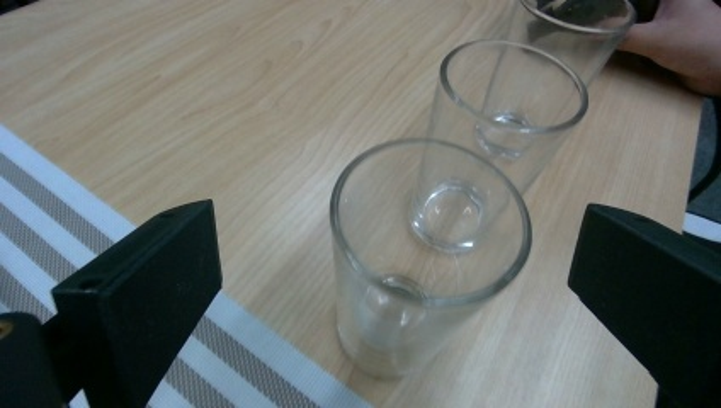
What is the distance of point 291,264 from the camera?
22.2 centimetres

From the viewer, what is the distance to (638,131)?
0.31 meters

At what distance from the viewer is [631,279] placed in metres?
0.07

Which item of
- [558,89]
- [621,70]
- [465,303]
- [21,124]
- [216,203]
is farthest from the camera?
[621,70]

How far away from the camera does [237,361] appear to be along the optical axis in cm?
18.9

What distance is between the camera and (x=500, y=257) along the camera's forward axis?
0.12 m

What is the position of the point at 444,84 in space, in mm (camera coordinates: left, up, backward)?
(-35, 50, -153)

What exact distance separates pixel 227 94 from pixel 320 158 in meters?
0.11

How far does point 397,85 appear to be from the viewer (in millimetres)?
326

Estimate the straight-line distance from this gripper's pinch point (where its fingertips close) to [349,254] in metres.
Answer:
0.02

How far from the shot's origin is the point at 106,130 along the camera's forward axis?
0.915 ft

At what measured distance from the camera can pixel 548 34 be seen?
195 mm

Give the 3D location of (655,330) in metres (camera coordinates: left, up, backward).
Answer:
(-0.055, -0.023, -0.068)

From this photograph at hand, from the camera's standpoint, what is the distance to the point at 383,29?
1.240ft

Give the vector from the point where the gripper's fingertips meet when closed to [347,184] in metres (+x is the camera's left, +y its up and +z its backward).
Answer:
(0.014, 0.014, -0.011)

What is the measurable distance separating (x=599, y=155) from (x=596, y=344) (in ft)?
0.51

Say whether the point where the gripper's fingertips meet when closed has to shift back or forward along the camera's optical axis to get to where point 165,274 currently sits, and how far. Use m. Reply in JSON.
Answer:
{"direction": "back", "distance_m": 0.045}

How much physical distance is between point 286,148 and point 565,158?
0.705ft

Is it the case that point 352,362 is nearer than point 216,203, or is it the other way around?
point 352,362

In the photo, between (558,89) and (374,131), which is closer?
(558,89)

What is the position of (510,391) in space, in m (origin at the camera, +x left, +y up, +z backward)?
(-0.077, -0.096, -0.188)

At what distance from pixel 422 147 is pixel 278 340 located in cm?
12.9

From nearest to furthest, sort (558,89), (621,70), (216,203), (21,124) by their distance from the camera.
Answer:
(558,89) < (216,203) < (21,124) < (621,70)

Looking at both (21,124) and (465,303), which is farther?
(21,124)

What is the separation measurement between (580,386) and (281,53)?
34.1cm

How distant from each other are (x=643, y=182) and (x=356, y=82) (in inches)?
9.47

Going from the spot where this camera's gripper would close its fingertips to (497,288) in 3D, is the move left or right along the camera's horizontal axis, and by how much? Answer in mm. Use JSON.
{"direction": "right", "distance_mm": 28}
